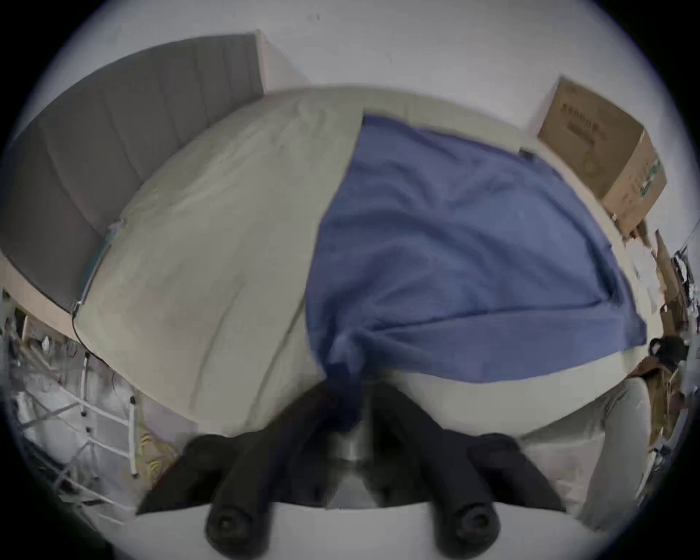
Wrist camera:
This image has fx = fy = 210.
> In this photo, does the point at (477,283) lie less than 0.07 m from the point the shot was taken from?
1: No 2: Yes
1
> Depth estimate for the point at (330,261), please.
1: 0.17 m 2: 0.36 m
1
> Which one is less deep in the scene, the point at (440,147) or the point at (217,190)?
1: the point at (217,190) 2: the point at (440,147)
1
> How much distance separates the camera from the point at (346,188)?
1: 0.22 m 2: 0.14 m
1
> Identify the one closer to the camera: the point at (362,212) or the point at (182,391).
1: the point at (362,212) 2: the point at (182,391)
2
